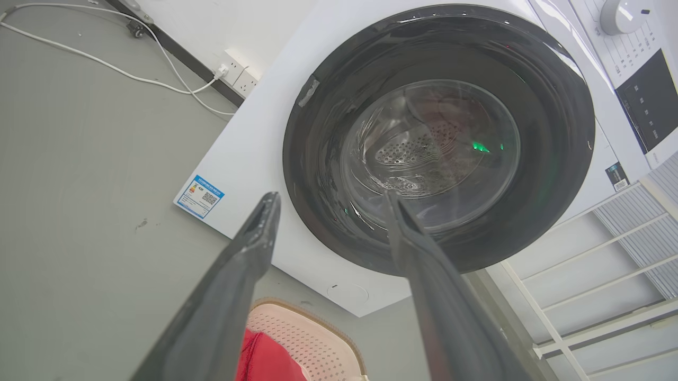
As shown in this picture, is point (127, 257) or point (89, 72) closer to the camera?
point (127, 257)

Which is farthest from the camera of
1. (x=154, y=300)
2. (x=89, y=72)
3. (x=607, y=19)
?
(x=89, y=72)

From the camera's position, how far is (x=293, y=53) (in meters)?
0.391

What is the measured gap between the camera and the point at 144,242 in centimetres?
54.1

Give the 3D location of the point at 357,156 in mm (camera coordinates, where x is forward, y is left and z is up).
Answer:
(504, -37, 49)

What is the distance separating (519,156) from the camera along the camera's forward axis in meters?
0.427

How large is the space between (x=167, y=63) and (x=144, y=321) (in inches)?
35.37

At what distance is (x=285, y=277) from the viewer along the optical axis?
2.387ft

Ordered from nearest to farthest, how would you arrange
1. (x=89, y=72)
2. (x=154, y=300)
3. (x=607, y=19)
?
(x=607, y=19) < (x=154, y=300) < (x=89, y=72)

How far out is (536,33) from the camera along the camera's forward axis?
321 mm

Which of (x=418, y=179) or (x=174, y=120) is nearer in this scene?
(x=418, y=179)

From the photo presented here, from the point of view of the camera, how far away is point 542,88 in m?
0.354

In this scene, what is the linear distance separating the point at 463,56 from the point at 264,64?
2.787 feet

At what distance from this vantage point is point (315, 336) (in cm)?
54.8

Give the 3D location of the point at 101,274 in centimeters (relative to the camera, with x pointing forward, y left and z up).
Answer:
(45.6, 43.2, -17.0)

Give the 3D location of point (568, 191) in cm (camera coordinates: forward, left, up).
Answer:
(41.3, -37.7, -1.7)

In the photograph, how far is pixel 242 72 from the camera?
3.379 feet

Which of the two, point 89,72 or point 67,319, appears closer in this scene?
point 67,319

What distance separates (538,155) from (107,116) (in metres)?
0.960

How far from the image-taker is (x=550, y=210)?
436mm

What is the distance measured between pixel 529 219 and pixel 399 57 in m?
0.365

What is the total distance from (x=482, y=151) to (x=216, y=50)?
1031 mm

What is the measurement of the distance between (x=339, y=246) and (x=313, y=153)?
217 mm
